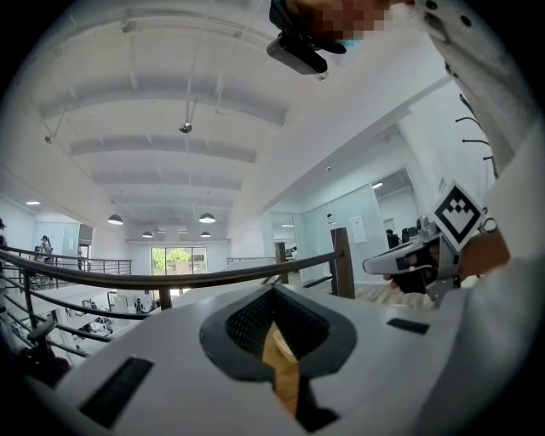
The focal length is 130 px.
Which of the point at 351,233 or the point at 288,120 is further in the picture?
the point at 351,233

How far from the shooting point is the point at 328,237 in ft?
12.638

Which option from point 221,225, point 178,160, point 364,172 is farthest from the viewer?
point 221,225

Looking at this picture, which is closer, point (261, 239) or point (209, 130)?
point (209, 130)

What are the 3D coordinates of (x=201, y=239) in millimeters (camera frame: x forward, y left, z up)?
(5684, 3367, -957)

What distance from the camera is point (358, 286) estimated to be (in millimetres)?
2689

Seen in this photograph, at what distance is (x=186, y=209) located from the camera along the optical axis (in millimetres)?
5367

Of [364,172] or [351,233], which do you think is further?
[351,233]

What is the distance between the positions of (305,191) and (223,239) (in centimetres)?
439.8

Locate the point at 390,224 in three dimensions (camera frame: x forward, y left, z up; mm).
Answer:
(3857, -4514, -174)

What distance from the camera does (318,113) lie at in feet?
5.278

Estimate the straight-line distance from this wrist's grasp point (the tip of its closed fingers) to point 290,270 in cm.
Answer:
93.6

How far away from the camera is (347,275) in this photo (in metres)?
1.331

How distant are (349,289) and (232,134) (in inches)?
151.80

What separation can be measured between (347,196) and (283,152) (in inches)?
87.05

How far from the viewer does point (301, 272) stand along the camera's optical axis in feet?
13.686

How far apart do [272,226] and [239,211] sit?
61.98 inches

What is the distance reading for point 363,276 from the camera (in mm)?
2795

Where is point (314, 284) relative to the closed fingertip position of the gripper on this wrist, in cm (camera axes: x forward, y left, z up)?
(96.1, -38.5, -54.3)

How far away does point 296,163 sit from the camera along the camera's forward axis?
2.076 meters

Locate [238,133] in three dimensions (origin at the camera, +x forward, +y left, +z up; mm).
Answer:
(2798, 838, 2164)

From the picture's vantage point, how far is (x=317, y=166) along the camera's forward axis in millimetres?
1736

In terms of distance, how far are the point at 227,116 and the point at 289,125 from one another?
135.3 cm

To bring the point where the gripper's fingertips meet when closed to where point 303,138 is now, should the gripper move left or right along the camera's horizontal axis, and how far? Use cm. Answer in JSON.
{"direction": "right", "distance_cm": 53.1}

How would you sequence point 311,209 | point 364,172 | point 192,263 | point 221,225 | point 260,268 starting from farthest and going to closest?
point 221,225, point 192,263, point 311,209, point 364,172, point 260,268

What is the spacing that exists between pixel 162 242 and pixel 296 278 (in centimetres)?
621.4

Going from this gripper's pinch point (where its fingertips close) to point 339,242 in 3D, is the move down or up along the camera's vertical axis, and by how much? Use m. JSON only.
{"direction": "down", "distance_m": 0.218}
